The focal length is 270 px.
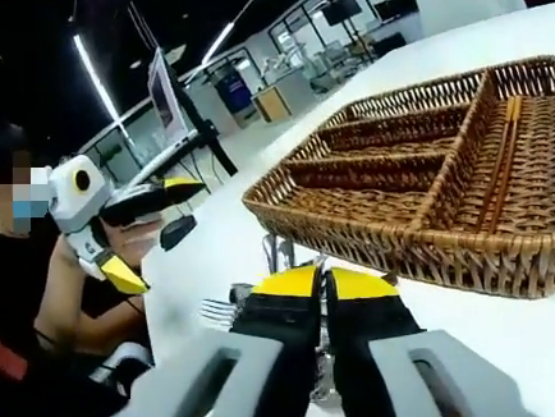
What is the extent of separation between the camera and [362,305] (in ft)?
0.274

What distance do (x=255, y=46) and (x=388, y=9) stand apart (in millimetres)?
2987

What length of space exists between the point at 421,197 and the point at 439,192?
65mm

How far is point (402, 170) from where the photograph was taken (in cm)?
22.0

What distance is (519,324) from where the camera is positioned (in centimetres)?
9.1

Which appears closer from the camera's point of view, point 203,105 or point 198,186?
point 198,186

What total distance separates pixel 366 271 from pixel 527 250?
0.133m

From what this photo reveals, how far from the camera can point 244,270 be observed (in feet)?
1.031

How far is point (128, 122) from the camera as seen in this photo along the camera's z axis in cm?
507.7

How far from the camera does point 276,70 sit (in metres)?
5.203

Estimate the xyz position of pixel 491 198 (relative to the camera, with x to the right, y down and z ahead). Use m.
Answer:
(0.159, 0.001, 0.158)

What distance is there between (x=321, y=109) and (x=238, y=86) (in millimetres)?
5382

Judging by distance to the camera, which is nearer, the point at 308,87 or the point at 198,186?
the point at 198,186

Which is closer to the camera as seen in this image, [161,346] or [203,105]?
[161,346]

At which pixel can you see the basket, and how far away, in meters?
(496, 270), 0.103 meters

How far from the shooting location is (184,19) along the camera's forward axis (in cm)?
363.1

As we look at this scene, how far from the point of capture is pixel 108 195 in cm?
28.7

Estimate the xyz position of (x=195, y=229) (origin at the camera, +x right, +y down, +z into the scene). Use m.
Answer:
(-0.172, 0.048, 0.548)
